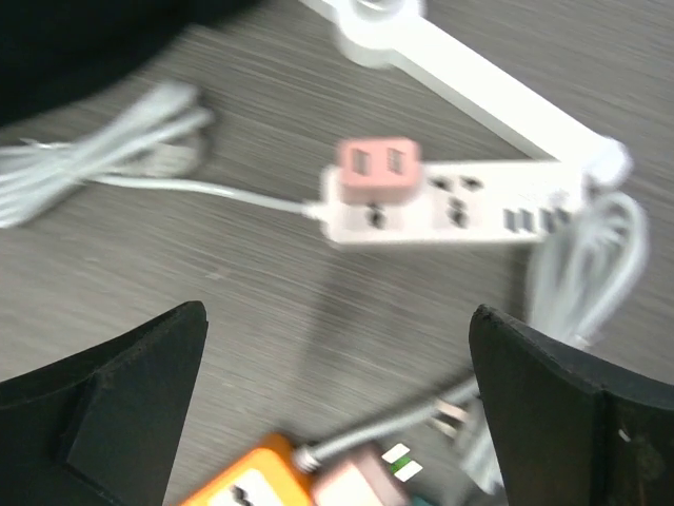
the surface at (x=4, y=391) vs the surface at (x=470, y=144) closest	The surface at (x=4, y=391)
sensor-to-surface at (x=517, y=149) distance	30.6 centimeters
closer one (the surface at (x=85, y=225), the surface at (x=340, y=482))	The surface at (x=340, y=482)
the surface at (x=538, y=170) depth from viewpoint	28.0 centimeters
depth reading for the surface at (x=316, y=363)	29.5 centimeters
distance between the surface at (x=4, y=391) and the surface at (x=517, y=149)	30.5 centimeters
